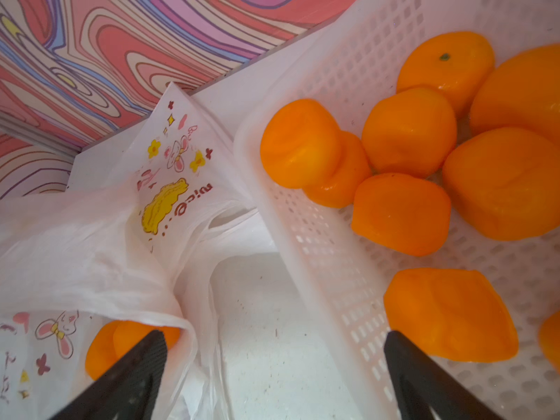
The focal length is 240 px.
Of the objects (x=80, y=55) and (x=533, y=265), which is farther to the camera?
(x=80, y=55)

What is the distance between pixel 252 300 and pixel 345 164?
0.622ft

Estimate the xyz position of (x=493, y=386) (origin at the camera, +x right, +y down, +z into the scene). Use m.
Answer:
(0.160, 0.123, 0.180)

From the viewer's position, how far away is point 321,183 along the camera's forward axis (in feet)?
0.751

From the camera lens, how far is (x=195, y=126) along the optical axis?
41.7cm

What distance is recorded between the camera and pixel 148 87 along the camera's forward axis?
530 mm

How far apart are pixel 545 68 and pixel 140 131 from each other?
61.2 centimetres

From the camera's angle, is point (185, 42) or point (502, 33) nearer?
point (502, 33)

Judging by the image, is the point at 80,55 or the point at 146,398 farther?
the point at 80,55

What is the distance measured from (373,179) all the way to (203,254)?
24.0 centimetres

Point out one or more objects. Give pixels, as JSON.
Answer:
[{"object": "white perforated basket", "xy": [313, 236]}, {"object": "bag", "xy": [58, 255]}]

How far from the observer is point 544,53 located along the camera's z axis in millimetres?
163

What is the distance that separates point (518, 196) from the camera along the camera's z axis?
0.150 m

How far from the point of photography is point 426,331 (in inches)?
6.05

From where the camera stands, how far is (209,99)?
0.464 m

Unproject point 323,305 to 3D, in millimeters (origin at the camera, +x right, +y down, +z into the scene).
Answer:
(30, 61, 162)

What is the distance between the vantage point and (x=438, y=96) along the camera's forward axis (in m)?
0.200

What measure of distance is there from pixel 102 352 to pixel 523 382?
0.424 metres
